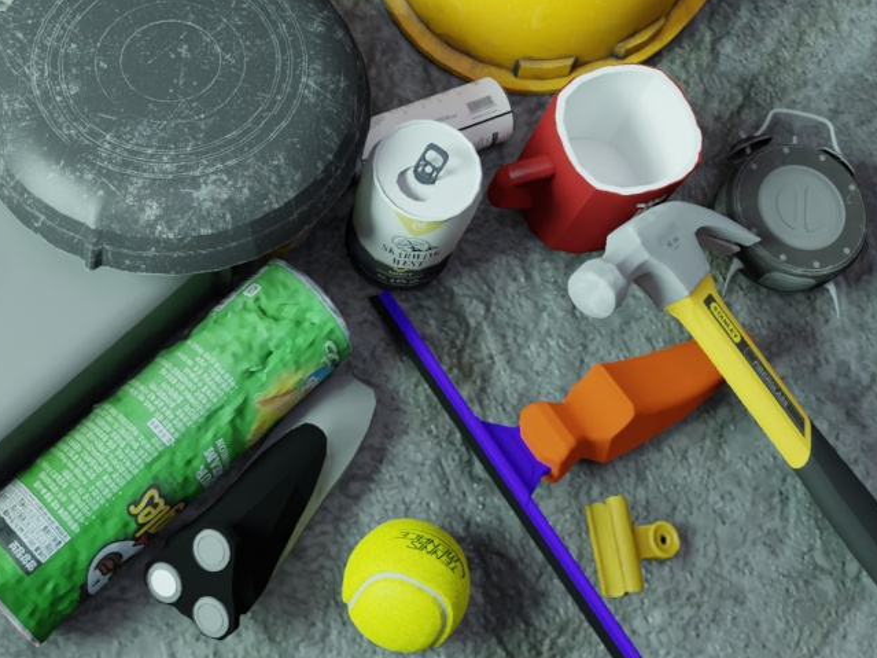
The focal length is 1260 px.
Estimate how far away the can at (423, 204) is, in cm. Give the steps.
Endpoints: (414, 120), (414, 288)
Physical size ≈ 9.3 cm
Apparent size = 288 - 120 = 168 px
Depth = focal length · physical size / apparent size = 1260 · 9.3 / 168 = 69.8 cm
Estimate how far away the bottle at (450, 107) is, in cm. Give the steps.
Endpoints: (360, 158), (511, 107)
Physical size ≈ 9.6 cm
Apparent size = √((511 - 360)² + (158 - 107)²) = 159 px
Depth = focal length · physical size / apparent size = 1260 · 9.6 / 159 = 76.1 cm
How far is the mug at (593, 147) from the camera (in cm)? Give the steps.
Endpoints: (667, 75), (542, 242)
Physical size ≈ 12.2 cm
Apparent size = √((667 - 542)² + (242 - 75)²) = 209 px
Depth = focal length · physical size / apparent size = 1260 · 12.2 / 209 = 73.6 cm
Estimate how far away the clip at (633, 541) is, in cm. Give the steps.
Endpoints: (615, 494), (615, 597)
Physical size ≈ 5.7 cm
Apparent size = 597 - 494 = 103 px
Depth = focal length · physical size / apparent size = 1260 · 5.7 / 103 = 69.7 cm
